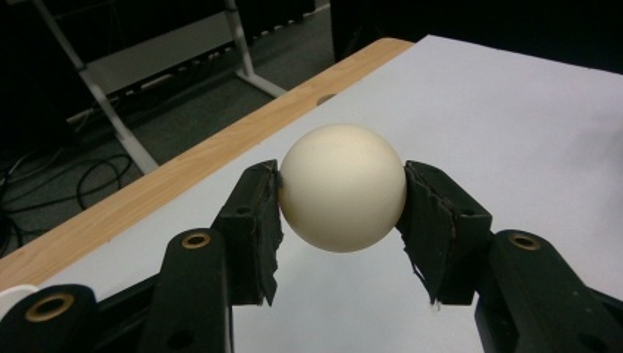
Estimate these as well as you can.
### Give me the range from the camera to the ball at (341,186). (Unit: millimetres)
78 millimetres

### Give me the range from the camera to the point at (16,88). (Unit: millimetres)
1214 millimetres

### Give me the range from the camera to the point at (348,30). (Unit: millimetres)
1471 millimetres

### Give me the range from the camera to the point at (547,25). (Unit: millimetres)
748 millimetres

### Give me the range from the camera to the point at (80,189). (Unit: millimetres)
1405 millimetres

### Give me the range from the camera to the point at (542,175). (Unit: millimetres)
322 millimetres

